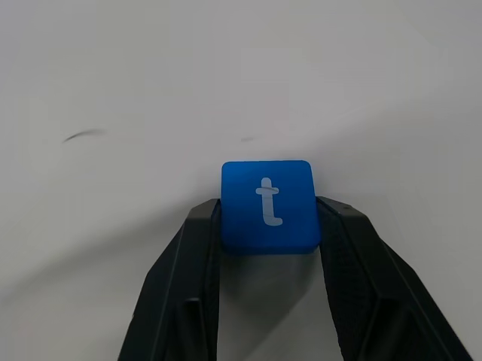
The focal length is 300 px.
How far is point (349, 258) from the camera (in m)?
0.07
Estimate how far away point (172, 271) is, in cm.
6.4
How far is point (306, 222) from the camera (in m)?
0.09
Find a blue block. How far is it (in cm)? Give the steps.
Position in the image: (268, 199)
Edges: (221, 208), (316, 206)
Apparent span = sqrt((316 - 221)^2 + (208 - 206)^2) = 95 px
Actual span ≈ 3.0 cm
Depth = focal length * actual span / apparent span = 300 * 3.0 / 95 = 9.5 cm
